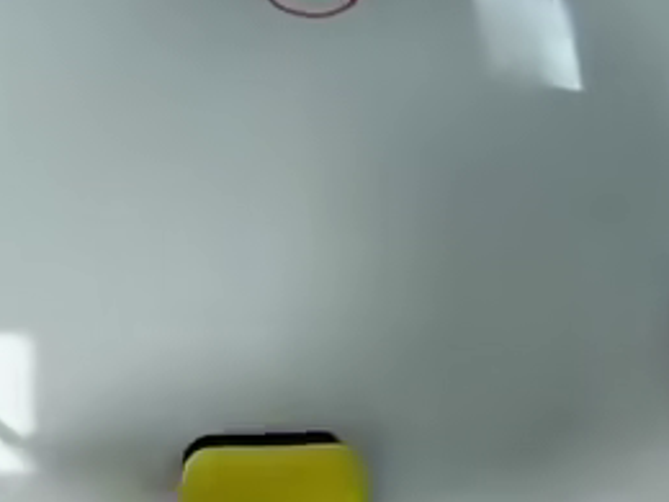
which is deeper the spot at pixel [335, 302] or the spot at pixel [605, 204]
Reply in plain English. The spot at pixel [605, 204], I'd say.
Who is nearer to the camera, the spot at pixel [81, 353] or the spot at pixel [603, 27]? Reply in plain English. The spot at pixel [81, 353], I think.
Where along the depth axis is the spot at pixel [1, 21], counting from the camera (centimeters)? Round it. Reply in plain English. About 15cm.
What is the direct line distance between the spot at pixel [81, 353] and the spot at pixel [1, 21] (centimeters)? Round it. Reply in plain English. That's roughly 12cm.
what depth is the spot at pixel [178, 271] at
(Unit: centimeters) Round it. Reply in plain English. Depth: 15cm.
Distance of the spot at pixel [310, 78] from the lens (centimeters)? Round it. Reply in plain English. It's about 17cm away.
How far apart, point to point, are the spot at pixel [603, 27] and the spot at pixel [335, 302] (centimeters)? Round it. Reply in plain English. ~18cm
